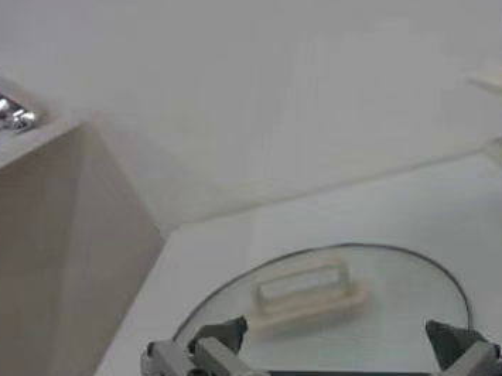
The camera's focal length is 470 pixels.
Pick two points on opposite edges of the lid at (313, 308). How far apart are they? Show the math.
True size: about 27.2 cm
Endpoints: (197, 308), (467, 308)
Size in the image = 467 - 197 = 270 px
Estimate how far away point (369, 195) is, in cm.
65.0
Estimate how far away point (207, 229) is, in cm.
68.3
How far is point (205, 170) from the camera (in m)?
0.70
